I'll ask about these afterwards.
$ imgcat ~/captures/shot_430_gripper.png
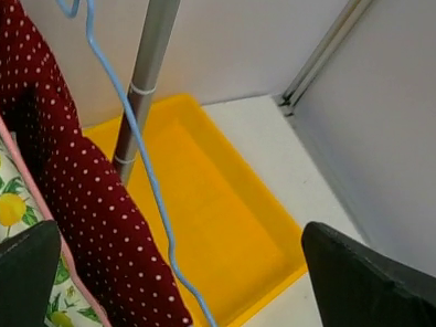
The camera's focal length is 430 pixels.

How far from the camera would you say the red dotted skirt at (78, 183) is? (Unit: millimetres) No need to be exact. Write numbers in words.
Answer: two hundred ninety-nine millimetres
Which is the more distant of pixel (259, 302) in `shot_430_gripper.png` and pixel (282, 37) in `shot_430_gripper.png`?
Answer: pixel (282, 37) in `shot_430_gripper.png`
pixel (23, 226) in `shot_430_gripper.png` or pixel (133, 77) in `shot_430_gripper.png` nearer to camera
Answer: pixel (23, 226) in `shot_430_gripper.png`
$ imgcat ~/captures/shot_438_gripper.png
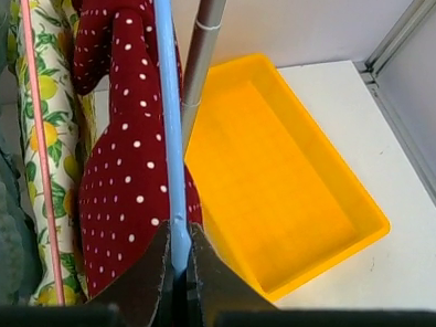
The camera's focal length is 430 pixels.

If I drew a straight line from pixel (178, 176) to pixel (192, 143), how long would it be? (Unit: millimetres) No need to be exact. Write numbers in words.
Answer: five hundred eighty-five millimetres
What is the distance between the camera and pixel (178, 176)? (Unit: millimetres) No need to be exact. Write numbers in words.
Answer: one hundred twenty-eight millimetres
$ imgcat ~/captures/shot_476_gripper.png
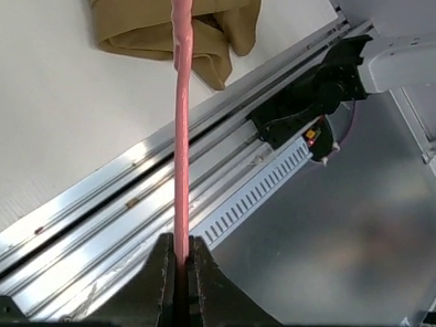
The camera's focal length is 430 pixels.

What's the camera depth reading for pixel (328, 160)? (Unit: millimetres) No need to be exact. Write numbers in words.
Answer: seven hundred twenty-seven millimetres
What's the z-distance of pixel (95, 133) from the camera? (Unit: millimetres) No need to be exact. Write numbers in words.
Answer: five hundred eleven millimetres
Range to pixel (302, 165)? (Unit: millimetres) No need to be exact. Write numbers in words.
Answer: six hundred eighty-nine millimetres
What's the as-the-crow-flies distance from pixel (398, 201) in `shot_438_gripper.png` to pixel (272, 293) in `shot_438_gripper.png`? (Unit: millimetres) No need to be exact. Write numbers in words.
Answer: three hundred eight millimetres
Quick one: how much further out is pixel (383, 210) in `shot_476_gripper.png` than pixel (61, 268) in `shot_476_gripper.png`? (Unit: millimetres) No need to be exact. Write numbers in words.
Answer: three hundred thirty-one millimetres
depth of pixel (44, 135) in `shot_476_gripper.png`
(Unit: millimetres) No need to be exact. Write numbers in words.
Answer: four hundred seventy-seven millimetres
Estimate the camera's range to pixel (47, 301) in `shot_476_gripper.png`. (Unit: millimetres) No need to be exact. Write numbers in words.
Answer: four hundred forty-three millimetres
